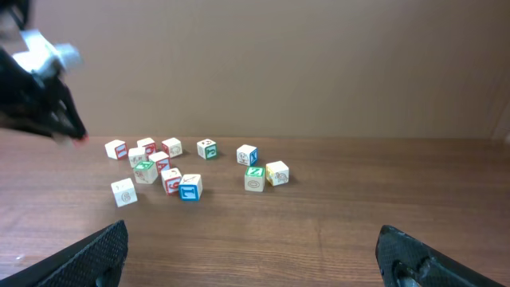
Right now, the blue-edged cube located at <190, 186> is 33.2 centimetres from the gripper tips.
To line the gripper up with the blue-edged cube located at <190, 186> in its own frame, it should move 10.1 centimetres to the left and 16.1 centimetres down.
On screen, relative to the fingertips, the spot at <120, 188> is higher.
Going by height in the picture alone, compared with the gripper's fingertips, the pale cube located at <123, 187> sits higher.
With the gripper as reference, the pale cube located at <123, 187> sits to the left.
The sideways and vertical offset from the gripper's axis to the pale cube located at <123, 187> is 20.3 centimetres to the left and 15.9 centimetres down.
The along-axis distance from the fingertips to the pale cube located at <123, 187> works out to 26.2 centimetres.
